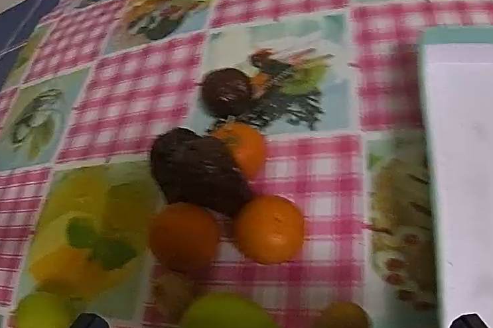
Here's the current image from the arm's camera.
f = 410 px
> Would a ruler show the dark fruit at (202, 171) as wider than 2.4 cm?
Yes.
